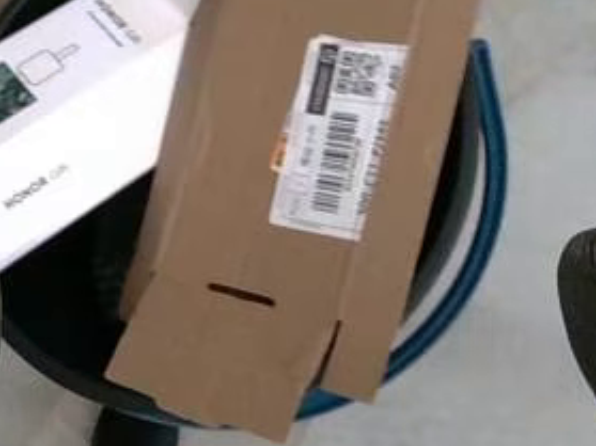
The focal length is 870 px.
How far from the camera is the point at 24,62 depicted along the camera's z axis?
0.487 metres

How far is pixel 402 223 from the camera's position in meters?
0.390

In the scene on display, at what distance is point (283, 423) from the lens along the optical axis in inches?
14.79

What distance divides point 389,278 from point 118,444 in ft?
1.124

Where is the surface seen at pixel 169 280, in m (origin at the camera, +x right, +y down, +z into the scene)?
(-0.061, 0.027, 0.409)

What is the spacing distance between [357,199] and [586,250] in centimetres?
29.7

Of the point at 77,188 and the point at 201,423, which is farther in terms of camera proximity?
the point at 77,188

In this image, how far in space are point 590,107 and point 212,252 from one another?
0.394 m

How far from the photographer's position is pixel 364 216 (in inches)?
15.51

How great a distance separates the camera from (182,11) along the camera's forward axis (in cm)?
50.0

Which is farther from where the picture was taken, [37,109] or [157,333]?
[37,109]

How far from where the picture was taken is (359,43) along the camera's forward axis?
406mm

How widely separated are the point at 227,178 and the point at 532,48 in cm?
37.9

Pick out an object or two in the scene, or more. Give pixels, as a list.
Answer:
- black round bin (60,312)

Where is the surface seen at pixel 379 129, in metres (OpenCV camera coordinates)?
(0.036, -0.042, 0.398)

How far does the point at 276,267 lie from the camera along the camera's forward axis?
39.9 centimetres

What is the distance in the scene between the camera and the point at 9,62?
0.487 m

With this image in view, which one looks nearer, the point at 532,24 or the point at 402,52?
the point at 402,52
